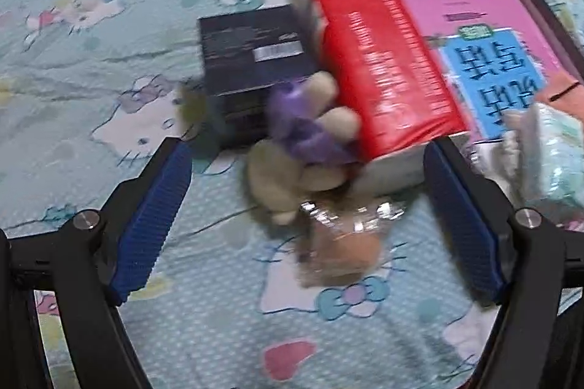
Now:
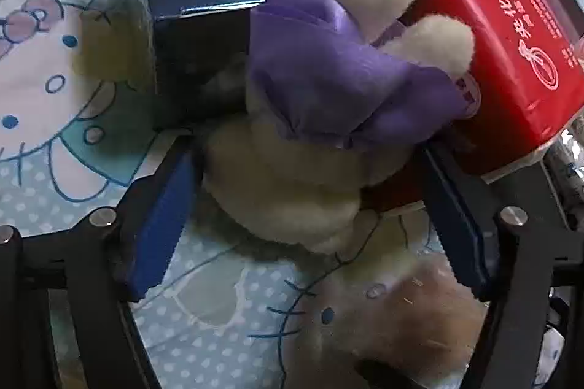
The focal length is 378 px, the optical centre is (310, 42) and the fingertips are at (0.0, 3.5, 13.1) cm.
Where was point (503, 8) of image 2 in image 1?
[380, 82]
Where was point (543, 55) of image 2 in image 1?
[404, 108]
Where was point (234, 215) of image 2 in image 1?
[254, 191]
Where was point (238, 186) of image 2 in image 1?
[258, 178]
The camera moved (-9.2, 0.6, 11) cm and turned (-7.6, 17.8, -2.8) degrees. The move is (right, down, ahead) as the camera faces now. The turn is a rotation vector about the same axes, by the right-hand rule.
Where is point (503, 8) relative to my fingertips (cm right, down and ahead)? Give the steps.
Same point in image 1: (380, 82)
Lens distortion: noticeable, but triangulation still works here
With the camera's turn undone = (380, 82) rotated by (7.6, -17.8, 2.8) degrees = (261, 32)
Disparity in x = 261 - 503 = -242 px
Pixels from centre = 261 - 310 = -49 px
Depth = (focal length * move right - pixels from centre * move ahead) / disparity = (378 * (-9.2) - (-49) * 11) / (-242) = (-3477.6 - (-539)) / (-242) = -2938.6 / (-242) = 12.1 cm
Right of the camera ~ 6.8 cm
Down from the camera ~ -1.2 cm
From the fingertips = (right, down, depth) - fingertips = (6.8, -1.2, 12.1) - (0.0, 3.5, 13.1) = (6.8, -4.7, -1.0) cm
Is that point where the fingertips would close? no
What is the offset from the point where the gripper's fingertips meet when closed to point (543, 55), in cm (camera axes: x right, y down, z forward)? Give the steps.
Same point in image 1: (404, 108)
Lens distortion: too large to triangulate
Estimated depth ~ 11.1 cm
Right of the camera ~ 8.0 cm
Down from the camera ~ 0.4 cm
From the fingertips = (right, down, depth) - fingertips = (8.0, 0.4, 11.1) - (0.0, 3.5, 13.1) = (8.0, -3.1, -2.0) cm
Is that point where the fingertips would close? no
